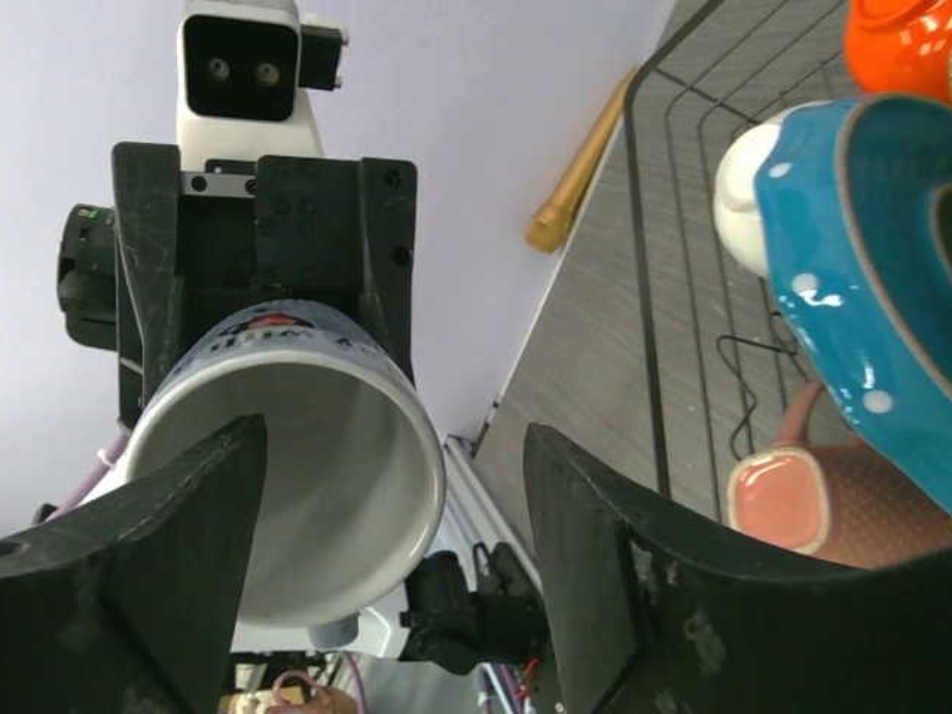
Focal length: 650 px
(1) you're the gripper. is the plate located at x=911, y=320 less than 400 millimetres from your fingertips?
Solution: Yes
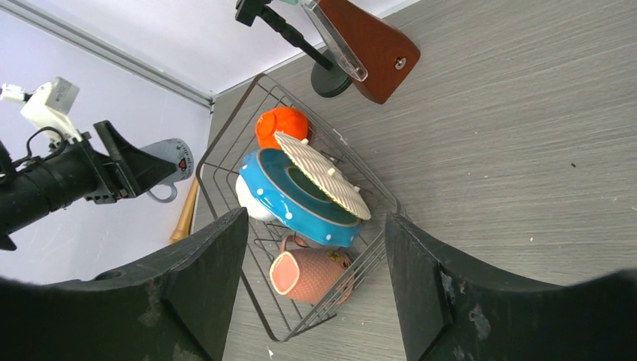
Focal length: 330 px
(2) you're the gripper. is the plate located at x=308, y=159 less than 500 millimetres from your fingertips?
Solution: Yes
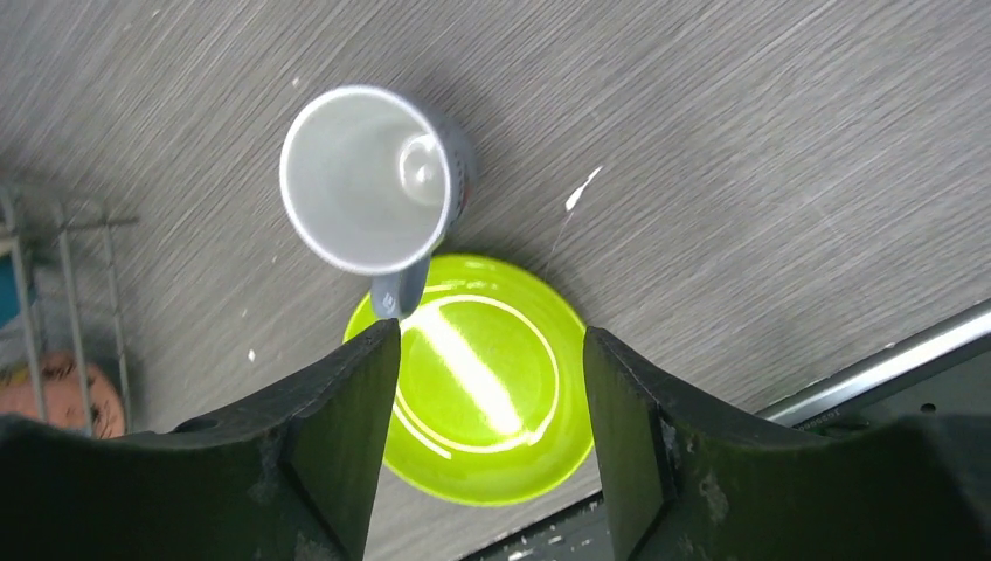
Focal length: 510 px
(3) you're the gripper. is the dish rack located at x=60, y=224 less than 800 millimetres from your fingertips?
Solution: Yes
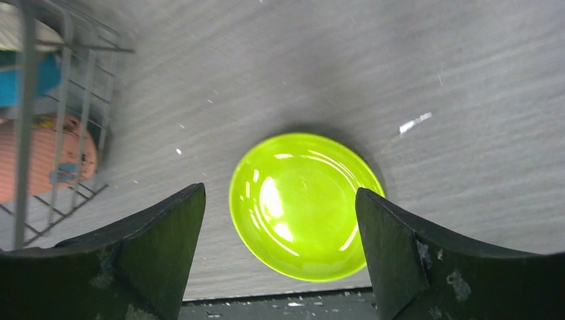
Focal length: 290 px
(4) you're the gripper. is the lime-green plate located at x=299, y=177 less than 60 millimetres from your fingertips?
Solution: No
